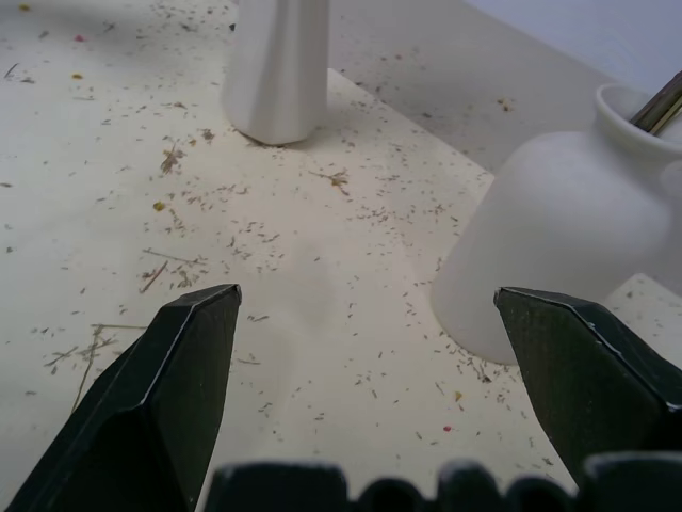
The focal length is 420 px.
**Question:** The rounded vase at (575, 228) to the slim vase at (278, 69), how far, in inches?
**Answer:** 7.9 in.

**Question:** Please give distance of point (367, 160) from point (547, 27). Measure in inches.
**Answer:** 18.2 in.

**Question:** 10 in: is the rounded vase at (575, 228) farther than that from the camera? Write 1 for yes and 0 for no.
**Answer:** 0

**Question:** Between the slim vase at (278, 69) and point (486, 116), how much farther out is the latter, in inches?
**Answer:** 6.0 in.

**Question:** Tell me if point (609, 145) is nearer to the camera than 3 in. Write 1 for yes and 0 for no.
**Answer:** 0

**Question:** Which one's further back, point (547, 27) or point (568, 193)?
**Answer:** Point (547, 27).

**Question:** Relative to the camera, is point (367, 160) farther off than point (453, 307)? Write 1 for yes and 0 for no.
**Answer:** 1

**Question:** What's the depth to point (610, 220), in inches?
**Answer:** 6.3 in.

